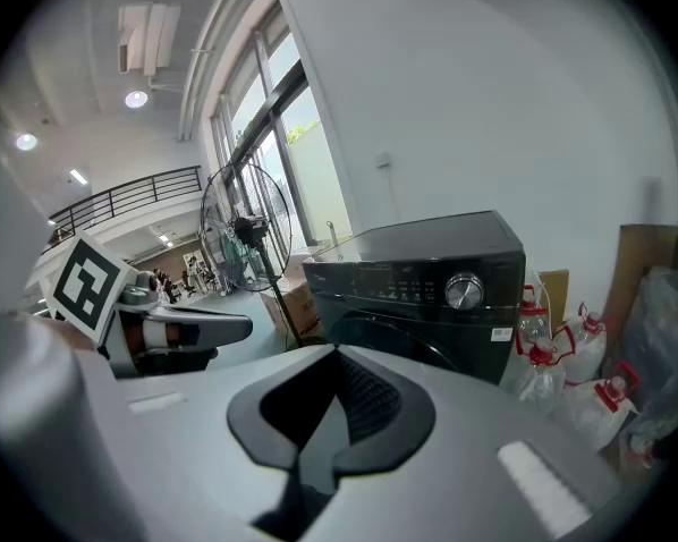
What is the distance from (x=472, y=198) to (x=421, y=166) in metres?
0.323

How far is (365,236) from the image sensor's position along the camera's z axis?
70.9 cm

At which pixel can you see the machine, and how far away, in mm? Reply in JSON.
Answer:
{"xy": [425, 289], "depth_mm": 301}

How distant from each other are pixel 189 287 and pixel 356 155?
5193mm

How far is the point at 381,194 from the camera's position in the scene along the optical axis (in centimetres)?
101.6

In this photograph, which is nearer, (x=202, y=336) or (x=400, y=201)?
(x=202, y=336)

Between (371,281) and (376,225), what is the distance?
849 mm

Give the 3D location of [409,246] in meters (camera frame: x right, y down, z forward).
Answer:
(0.165, -0.056, 0.377)

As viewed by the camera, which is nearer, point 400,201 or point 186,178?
point 400,201

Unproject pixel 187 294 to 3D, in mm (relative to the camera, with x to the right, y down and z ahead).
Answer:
(-4212, 698, 3817)

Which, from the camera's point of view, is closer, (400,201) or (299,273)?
(400,201)

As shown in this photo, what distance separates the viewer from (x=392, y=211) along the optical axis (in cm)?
101.8

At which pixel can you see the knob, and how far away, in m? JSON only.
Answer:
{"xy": [462, 291], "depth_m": 0.249}

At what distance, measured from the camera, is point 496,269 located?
0.213m

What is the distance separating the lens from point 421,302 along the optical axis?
317mm

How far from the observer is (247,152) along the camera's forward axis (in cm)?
226.1

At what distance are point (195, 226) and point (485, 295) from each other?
5782 millimetres

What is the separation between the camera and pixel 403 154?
2.690 feet

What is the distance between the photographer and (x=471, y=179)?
65.6cm
